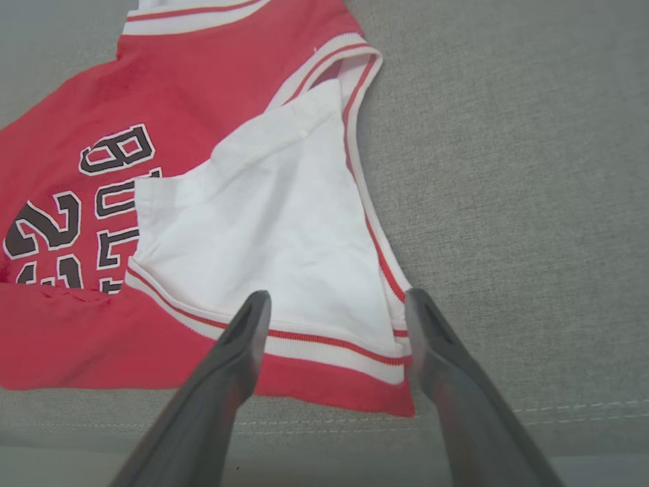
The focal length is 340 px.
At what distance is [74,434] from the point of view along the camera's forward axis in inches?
8.56

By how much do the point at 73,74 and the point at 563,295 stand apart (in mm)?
394

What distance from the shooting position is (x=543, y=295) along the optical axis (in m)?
0.133

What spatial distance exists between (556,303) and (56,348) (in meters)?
0.285

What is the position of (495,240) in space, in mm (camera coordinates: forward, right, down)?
(143, 74, -1)

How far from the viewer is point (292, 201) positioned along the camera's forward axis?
0.163 metres

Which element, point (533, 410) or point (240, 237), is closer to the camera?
point (533, 410)

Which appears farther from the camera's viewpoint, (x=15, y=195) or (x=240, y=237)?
(x=15, y=195)

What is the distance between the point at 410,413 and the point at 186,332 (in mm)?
118

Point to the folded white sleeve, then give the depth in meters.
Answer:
[279, 222], 0.164 meters

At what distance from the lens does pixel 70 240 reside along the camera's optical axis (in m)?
0.237

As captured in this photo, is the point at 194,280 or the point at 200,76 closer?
the point at 194,280

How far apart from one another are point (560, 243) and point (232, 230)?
148mm

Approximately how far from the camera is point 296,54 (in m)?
0.188

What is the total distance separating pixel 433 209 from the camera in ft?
0.503

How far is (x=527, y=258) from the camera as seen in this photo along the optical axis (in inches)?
5.40

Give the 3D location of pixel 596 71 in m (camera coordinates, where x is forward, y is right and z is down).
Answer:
(0.141, 0.115, -0.073)

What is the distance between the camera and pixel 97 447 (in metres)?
0.212
